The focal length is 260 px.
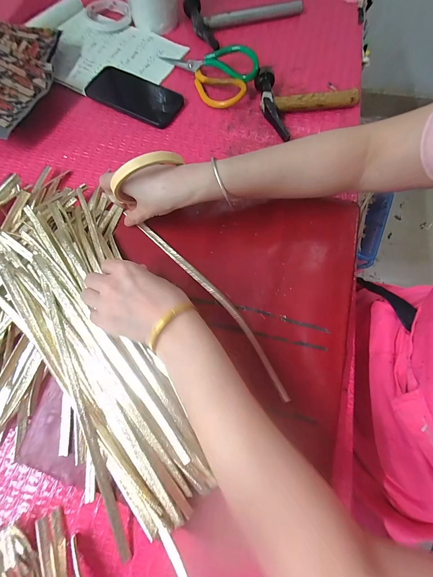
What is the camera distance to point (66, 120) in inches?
17.19

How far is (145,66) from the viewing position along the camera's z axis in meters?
0.475

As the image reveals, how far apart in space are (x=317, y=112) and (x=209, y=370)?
0.451 m

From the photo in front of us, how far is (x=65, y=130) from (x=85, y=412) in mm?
445

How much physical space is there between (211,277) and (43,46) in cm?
50.8

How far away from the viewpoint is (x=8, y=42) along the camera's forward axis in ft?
1.417

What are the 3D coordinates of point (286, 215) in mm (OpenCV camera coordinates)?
(94, -98, 340)

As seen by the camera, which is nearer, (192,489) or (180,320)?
(180,320)

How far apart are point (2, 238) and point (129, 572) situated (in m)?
0.384

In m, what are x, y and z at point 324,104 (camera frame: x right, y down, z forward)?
(0.176, -0.300, 0.416)

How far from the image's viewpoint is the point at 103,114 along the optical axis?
1.438ft

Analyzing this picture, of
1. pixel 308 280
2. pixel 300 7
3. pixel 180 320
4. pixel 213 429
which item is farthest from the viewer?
pixel 300 7

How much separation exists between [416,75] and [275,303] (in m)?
1.564

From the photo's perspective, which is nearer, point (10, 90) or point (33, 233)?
point (33, 233)

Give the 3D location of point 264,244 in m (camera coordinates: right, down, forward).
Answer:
(0.062, -0.057, 0.328)

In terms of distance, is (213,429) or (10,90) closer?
(213,429)

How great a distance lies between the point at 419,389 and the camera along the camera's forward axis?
0.227 metres

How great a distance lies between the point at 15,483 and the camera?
0.872 ft

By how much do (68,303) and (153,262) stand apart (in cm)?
10.6

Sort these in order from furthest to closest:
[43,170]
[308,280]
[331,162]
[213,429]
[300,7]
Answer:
[300,7]
[43,170]
[308,280]
[331,162]
[213,429]

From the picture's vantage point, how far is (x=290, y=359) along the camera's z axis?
283mm

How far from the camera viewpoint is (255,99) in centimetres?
44.1

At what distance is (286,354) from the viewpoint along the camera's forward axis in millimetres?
285
